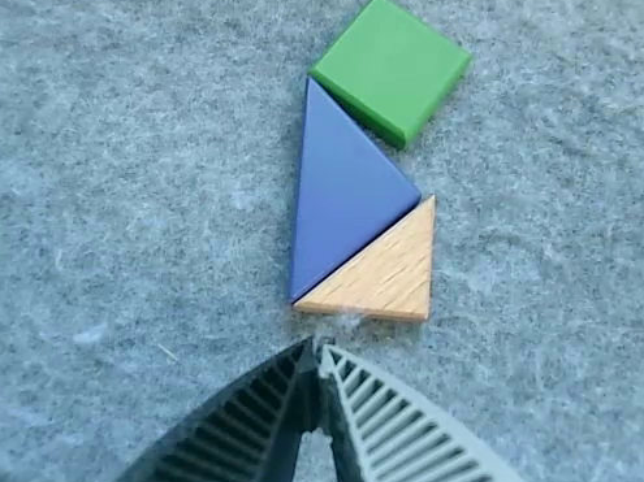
Between the point at column 63, row 452 and the point at column 456, row 104, the one closer to the camera is the point at column 63, row 452.
In camera coordinates, the point at column 523, row 228 has a depth of 16.3 cm.
The point at column 394, row 342 appears at a camera distance of 15.4 cm.
